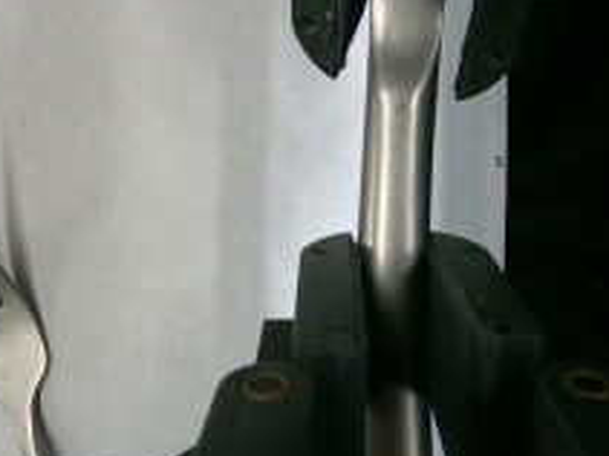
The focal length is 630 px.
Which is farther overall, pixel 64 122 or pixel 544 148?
pixel 544 148

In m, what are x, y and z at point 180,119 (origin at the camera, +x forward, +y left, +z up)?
(0.171, 0.033, 0.029)

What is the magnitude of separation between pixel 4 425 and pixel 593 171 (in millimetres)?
197

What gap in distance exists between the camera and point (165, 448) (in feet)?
0.551

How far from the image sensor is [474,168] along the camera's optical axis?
0.166m

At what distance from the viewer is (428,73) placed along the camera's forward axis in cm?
8.7

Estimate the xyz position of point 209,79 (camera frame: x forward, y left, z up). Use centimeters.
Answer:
(17.1, 2.5, 4.0)

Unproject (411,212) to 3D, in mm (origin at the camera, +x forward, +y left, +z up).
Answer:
(87, -15, 2)

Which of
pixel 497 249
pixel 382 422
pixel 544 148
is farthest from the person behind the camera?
pixel 544 148

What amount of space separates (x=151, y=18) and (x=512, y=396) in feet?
0.476

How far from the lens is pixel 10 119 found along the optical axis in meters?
0.175

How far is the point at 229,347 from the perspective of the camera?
0.168 metres

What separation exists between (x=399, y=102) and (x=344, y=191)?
0.267 feet

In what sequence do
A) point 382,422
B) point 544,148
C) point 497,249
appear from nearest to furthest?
point 382,422 < point 497,249 < point 544,148

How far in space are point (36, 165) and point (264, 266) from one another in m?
0.068

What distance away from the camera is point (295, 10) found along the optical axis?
0.337ft

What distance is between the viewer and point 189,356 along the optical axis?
0.168m

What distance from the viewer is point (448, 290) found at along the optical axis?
7.9cm

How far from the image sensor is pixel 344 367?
2.66 inches

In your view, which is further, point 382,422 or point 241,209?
point 241,209

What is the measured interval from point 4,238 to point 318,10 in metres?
0.119
